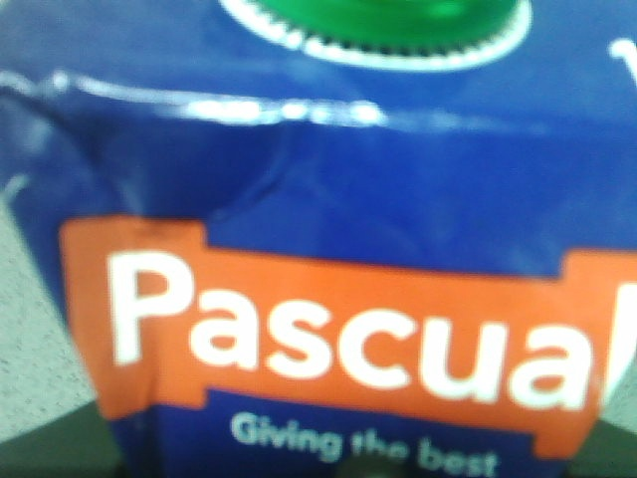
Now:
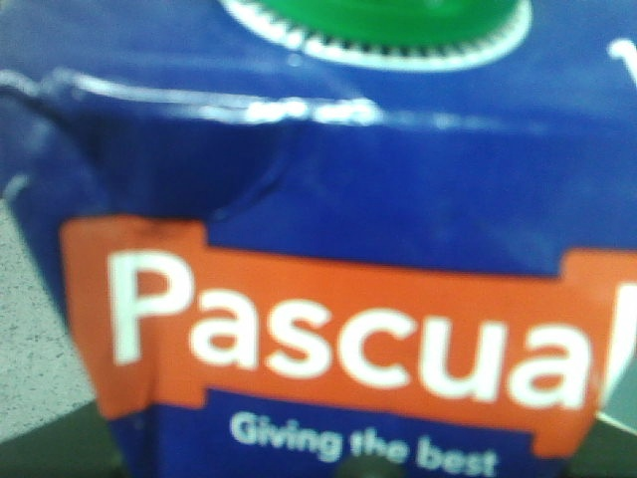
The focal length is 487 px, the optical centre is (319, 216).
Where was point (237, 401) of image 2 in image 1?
moved
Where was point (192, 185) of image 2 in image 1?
moved
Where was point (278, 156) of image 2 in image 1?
moved
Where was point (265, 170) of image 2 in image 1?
moved
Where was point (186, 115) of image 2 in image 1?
moved
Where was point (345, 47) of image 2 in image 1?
moved
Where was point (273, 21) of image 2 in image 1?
moved
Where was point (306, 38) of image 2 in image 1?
moved
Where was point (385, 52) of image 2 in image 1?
moved
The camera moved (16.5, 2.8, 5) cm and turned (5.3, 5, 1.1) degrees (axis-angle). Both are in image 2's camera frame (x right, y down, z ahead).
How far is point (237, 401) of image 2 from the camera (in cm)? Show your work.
Same point in image 1: it moved, so can't triangulate
Estimated depth ≈ 5.7 cm
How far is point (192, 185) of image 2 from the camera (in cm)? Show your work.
Same point in image 1: it moved, so can't triangulate
Estimated depth ≈ 5.0 cm
